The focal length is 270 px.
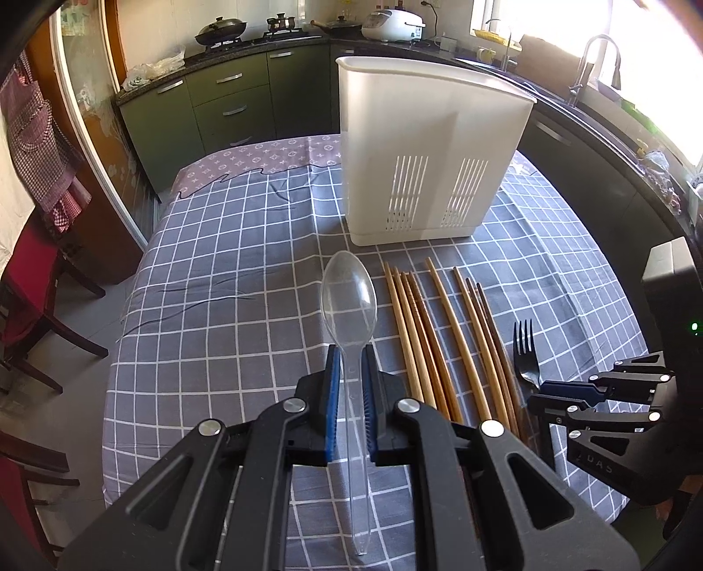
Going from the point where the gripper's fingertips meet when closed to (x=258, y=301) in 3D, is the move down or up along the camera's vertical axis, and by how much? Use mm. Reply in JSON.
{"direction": "up", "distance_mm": 24}

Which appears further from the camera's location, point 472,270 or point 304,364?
point 472,270

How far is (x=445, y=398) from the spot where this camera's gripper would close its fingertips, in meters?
0.090

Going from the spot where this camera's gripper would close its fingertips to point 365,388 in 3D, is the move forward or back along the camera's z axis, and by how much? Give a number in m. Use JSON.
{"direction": "back", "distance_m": 0.040}

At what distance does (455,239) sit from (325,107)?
1742mm

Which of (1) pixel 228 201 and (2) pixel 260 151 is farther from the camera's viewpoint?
(2) pixel 260 151

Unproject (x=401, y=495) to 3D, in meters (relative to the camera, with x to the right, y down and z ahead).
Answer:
(0.034, 0.134, 0.134)

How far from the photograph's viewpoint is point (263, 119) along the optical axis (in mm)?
1382

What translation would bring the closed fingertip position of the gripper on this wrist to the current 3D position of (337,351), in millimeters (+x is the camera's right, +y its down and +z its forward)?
(-5, -7, -16)

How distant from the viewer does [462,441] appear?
66 millimetres

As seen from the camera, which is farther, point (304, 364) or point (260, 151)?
point (260, 151)

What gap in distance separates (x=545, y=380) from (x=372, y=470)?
0.518 ft

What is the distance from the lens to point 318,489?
0.136 m

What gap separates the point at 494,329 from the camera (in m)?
0.198

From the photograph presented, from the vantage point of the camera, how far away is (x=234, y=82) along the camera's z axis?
1082 millimetres

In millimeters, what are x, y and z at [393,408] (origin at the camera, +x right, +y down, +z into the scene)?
(14, 38, 78)

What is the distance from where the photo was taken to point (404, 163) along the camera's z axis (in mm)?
171

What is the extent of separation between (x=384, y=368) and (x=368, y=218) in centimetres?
11.7

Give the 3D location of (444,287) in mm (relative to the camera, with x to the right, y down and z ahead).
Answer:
(82, 0, 223)

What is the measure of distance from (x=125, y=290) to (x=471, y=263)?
148.9 centimetres

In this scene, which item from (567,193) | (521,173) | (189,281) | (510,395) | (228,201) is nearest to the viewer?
(510,395)

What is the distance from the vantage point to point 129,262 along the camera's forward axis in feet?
3.313

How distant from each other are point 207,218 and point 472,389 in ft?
1.016

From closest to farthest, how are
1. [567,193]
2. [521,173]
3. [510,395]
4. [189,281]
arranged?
[510,395]
[189,281]
[521,173]
[567,193]

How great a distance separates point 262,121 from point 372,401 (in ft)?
5.819

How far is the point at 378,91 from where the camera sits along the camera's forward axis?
0.405ft

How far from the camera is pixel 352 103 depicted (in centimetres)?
13.4
